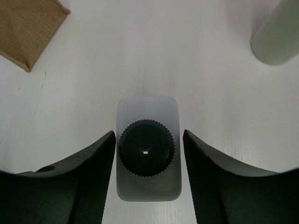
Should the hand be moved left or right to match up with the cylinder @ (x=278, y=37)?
right
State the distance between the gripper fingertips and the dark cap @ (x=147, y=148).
2.3 centimetres
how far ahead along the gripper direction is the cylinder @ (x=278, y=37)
14.0 centimetres
